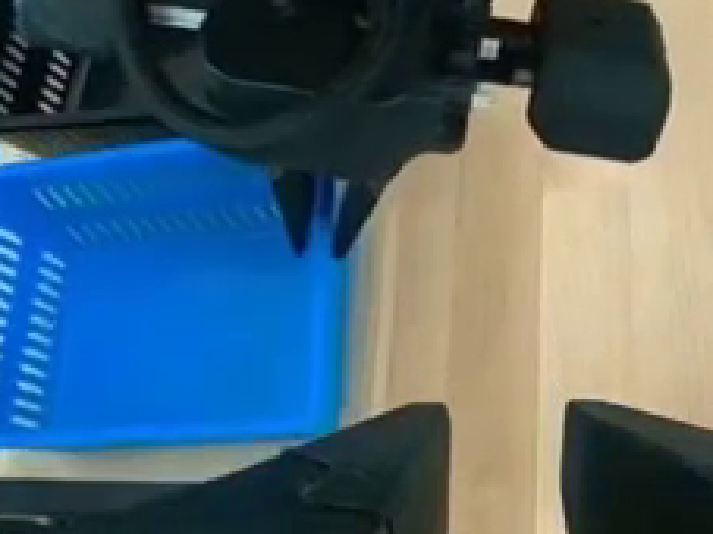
Q1. Judging by depth only, is the spot at (70, 102) nearer to the viewer than the spot at (243, 14)?
A1. No

Q2. nearer the camera? the spot at (80, 76) or the spot at (406, 58)
A2. Going with the spot at (406, 58).

Q3. How far is the spot at (227, 312) from me, looking through this camera?
A3. Looks like 489 mm.

Q4. Let me know the depth of the spot at (281, 17).
A4. Approximately 253 mm.

Q5. The spot at (281, 17) and the spot at (80, 76): distance?
A5. It's about 284 mm.

Q6. Please report the distance between the lens and the spot at (601, 328).
A6. 528 mm from the camera.

Q7. Roughly how far is the spot at (227, 312) from the spot at (243, 14) in the actual scene?
A7. approx 253 mm

